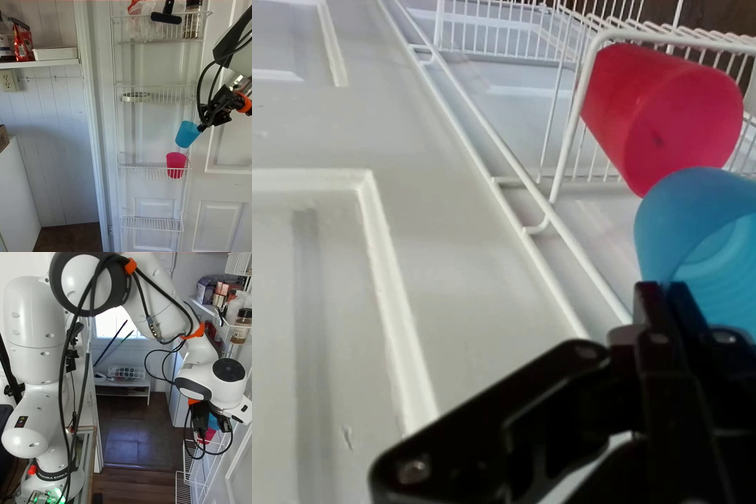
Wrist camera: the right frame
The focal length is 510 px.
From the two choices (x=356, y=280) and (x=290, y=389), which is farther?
(x=356, y=280)

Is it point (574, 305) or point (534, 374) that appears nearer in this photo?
point (534, 374)

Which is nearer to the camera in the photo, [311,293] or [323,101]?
[311,293]

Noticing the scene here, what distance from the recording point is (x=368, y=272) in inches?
11.20

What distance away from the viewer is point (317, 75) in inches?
20.41

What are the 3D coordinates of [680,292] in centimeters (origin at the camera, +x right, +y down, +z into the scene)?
(5.4, 1.2, 15.1)

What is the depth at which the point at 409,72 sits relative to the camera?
1.817 ft

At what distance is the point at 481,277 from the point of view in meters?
0.275

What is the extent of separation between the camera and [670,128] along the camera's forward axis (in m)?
0.274

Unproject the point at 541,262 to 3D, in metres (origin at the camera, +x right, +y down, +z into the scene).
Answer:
(0.022, 0.006, 0.285)

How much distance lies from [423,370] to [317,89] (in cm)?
35.5

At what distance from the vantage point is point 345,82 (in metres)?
0.510

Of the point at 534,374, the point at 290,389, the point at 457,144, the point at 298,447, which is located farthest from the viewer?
the point at 457,144

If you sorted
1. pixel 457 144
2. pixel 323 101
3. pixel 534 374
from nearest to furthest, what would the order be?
1. pixel 534 374
2. pixel 457 144
3. pixel 323 101

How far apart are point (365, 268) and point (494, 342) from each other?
93 mm

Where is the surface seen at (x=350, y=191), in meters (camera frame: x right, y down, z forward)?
(-0.100, -0.040, 0.355)

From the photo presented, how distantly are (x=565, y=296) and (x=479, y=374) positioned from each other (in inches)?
2.55

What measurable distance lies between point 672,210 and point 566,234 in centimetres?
11.3

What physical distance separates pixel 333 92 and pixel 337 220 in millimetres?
207

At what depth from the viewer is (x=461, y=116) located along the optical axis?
46.2cm

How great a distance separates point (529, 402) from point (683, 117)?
0.722 feet

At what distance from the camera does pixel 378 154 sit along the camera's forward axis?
389mm

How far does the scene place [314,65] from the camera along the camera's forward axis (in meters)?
0.542
